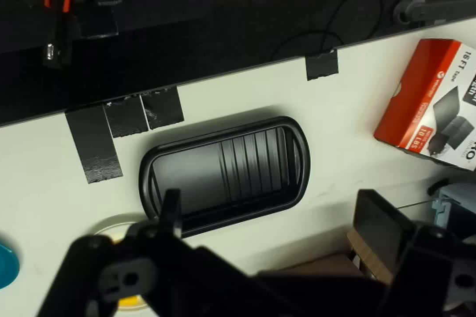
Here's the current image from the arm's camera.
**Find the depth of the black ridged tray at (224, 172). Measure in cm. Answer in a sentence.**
The depth of the black ridged tray at (224, 172) is 49.1 centimetres.

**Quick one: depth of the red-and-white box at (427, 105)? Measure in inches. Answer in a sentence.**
Measured from the camera, the red-and-white box at (427, 105) is 18.1 inches away.

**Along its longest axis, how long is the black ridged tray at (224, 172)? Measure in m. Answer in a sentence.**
The overall length of the black ridged tray at (224, 172) works out to 0.255 metres.

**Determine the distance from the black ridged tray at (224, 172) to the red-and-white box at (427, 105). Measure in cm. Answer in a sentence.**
The segment joining the black ridged tray at (224, 172) and the red-and-white box at (427, 105) has a length of 30.2 centimetres.

